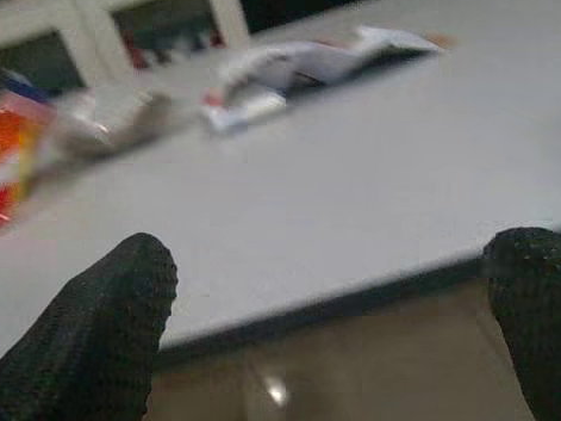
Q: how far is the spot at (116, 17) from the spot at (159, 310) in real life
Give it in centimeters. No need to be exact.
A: 124cm
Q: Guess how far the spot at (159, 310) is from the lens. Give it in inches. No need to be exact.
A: 4in
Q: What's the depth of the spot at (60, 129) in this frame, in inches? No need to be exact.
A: 17in
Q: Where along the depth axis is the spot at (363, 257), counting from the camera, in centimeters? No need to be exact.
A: 22cm
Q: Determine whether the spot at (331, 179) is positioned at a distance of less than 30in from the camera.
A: yes
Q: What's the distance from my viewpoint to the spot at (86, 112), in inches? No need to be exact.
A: 17in
